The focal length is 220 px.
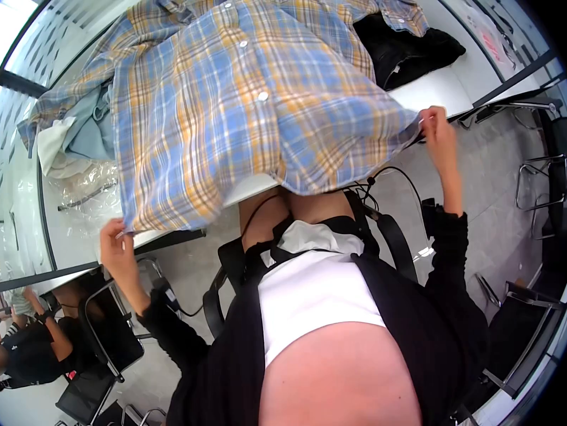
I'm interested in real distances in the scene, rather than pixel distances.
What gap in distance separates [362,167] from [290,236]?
0.202 meters

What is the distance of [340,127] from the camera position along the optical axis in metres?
0.295

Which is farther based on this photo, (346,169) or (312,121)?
(346,169)

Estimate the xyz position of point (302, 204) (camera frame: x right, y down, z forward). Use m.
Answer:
(0.049, -0.023, 0.571)

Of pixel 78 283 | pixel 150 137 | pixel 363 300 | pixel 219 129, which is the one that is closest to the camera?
pixel 363 300

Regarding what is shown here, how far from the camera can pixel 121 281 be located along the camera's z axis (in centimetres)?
26.1

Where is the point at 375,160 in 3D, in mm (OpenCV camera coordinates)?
(168, -94, 363)

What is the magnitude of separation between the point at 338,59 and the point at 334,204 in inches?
13.93

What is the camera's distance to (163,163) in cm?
29.2

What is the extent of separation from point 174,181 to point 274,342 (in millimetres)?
247

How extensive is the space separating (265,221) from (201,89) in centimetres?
36.3

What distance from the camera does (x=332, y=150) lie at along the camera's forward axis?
1.110ft

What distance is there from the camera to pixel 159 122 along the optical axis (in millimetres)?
296

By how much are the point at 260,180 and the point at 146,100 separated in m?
0.265

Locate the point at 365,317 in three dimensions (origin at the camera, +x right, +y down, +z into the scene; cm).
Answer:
(8.0, 9.8, 18.0)

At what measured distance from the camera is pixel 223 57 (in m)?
0.281

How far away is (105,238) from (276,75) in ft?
1.203

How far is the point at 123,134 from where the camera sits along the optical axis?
11.04 inches

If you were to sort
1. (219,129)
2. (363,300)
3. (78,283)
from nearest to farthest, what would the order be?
(363,300) < (219,129) < (78,283)

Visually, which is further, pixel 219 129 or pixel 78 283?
pixel 78 283

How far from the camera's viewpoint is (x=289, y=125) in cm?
28.8

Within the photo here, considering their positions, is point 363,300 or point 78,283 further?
point 78,283

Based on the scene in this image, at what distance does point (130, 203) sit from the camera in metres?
0.296
